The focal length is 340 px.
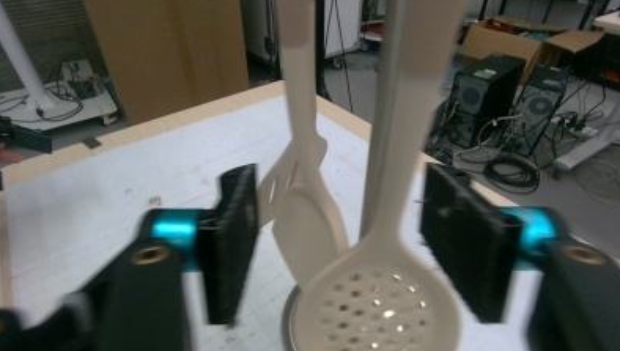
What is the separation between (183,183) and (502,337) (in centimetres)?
43.1

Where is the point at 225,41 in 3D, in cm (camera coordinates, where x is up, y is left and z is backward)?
(74.8, 47.1, -190.4)

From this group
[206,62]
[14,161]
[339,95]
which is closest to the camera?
[14,161]

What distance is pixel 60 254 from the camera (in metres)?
0.398

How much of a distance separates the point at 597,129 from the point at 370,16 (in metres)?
1.787

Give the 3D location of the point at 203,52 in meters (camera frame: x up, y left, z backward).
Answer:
(0.676, 0.585, -1.874)

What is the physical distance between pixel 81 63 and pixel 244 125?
6.623 feet

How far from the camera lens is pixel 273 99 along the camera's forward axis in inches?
28.13

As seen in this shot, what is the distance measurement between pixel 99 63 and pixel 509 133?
2489 millimetres

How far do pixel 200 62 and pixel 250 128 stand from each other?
146.3cm

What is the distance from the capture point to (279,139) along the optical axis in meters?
0.593

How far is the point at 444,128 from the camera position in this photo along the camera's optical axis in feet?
5.646

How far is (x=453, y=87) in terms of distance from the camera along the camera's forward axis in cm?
160.5

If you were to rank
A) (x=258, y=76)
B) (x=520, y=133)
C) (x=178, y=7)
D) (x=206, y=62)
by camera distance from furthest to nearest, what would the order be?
(x=258, y=76)
(x=206, y=62)
(x=178, y=7)
(x=520, y=133)

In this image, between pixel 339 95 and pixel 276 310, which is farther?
pixel 339 95

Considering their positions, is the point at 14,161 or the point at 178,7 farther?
the point at 178,7

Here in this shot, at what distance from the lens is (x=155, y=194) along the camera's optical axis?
0.482 m

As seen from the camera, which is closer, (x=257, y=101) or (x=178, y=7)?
(x=257, y=101)

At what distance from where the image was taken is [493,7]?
9.125 feet

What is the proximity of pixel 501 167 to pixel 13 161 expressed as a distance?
169.3 cm

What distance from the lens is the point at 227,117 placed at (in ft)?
2.149

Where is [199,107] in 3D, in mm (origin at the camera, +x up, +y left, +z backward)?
(142, 233, -717)

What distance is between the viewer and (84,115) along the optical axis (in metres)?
1.826
